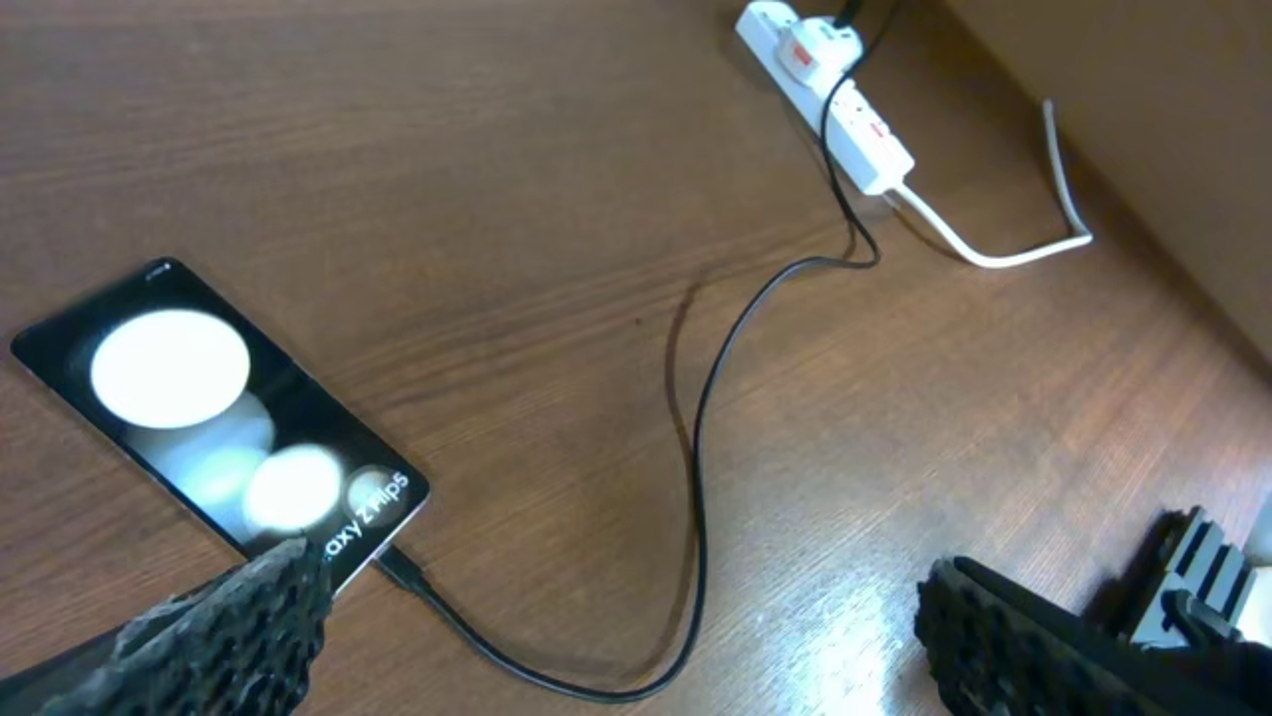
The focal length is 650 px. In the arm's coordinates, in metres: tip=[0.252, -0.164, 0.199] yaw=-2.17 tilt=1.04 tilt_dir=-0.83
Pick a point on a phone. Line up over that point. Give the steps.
Phone: at (152, 357)
Spot straight below the gripper: (451, 687)
Offset right in the image ≈ -0.144 m
Offset up in the image ≈ 0.119 m
Image right, in the arm's axes = (cos(yaw), sin(yaw)) = (cos(-2.17), sin(-2.17)) = (-0.564, -0.826)
Image up, in the arm's axes = (-sin(yaw), cos(yaw)) = (0.826, -0.564)
Move = offset right × image right + offset up × image up = -0.144 × (-0.564, -0.826) + 0.119 × (0.826, -0.564) = (0.180, 0.052) m
Target = tip + move = (0.252, -0.164) + (0.180, 0.052) = (0.432, -0.112) m
Distance to move = √(0.180² + 0.052²) = 0.187 m
Lined up to begin with (within 0.02 m)? 0.187 ≥ 0.02, so no
